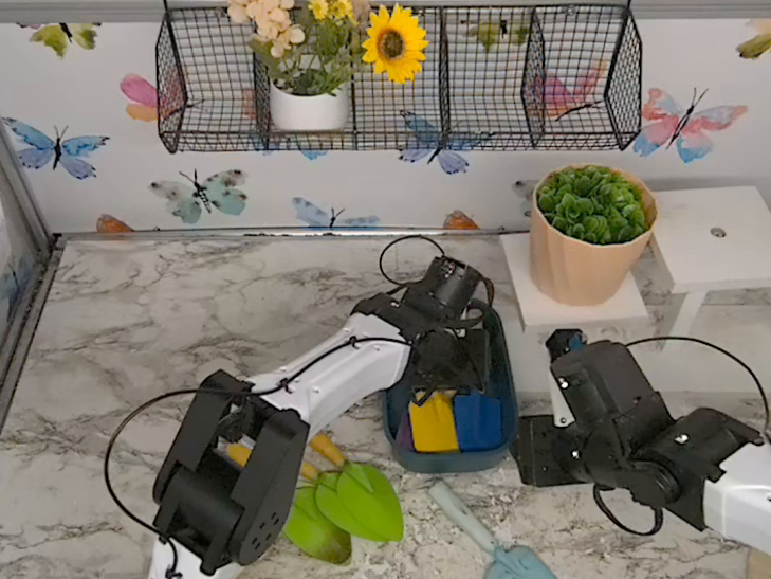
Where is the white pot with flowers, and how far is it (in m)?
(323, 31), 0.874 m
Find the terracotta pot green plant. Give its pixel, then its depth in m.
(592, 223), 0.852 m
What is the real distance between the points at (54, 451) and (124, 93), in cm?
48.0
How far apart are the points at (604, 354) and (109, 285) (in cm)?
79.1
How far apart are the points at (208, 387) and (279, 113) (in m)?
0.44
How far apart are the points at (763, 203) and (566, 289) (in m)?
0.27
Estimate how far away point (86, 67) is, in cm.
102.7
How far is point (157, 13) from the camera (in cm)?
93.2
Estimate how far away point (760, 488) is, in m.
0.55
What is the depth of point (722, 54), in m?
1.04
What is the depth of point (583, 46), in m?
0.98
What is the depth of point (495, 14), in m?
0.95
